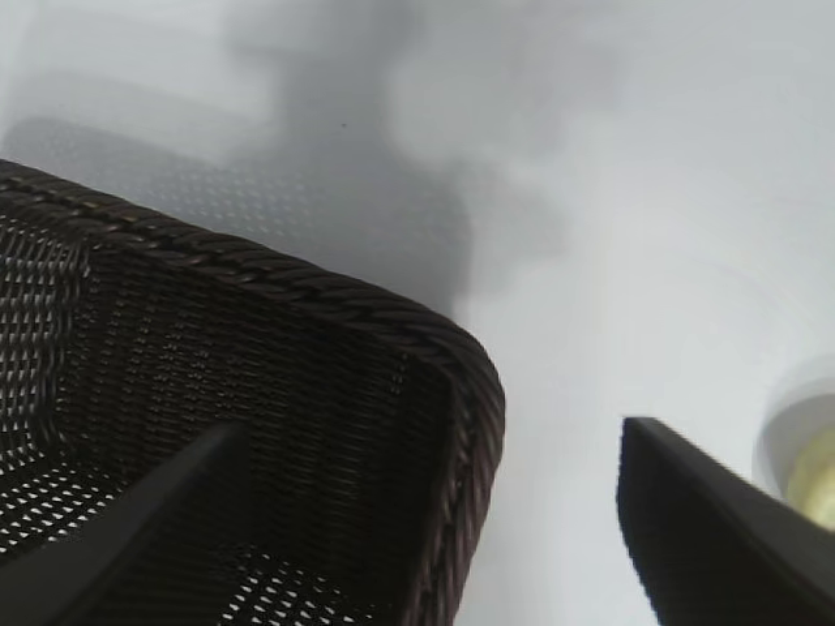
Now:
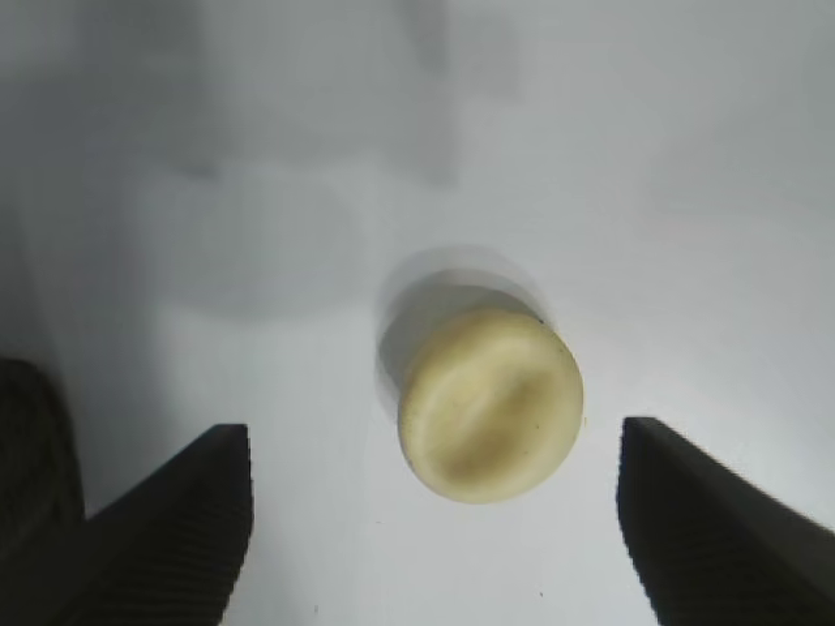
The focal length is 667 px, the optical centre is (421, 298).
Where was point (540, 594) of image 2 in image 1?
out of view
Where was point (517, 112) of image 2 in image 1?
out of view
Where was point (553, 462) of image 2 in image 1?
out of view
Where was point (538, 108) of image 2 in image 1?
out of view
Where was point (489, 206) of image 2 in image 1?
out of view
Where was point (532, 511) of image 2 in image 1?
out of view
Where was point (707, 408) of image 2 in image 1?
out of view
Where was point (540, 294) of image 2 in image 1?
out of view
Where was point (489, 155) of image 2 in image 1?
out of view
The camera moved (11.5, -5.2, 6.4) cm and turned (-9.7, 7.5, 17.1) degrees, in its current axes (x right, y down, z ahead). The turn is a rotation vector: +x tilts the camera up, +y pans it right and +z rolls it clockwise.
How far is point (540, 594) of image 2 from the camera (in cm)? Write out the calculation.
In image 1: out of view, so can't triangulate
Estimated depth ≈ 25.5 cm
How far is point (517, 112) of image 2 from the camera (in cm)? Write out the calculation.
In image 1: out of view, so can't triangulate
Estimated depth ≈ 22.5 cm
